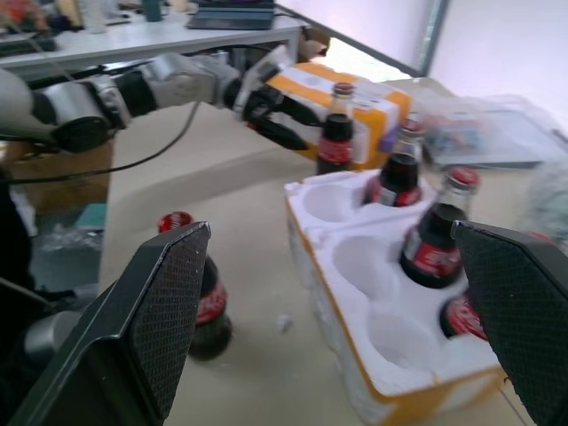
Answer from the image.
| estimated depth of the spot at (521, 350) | 73 mm |
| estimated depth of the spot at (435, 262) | 338 mm |
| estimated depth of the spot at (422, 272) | 347 mm |
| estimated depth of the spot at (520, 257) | 73 mm |
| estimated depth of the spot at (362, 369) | 267 mm |
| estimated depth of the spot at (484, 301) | 86 mm |
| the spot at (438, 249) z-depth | 332 mm |
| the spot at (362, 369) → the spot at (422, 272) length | 128 mm |
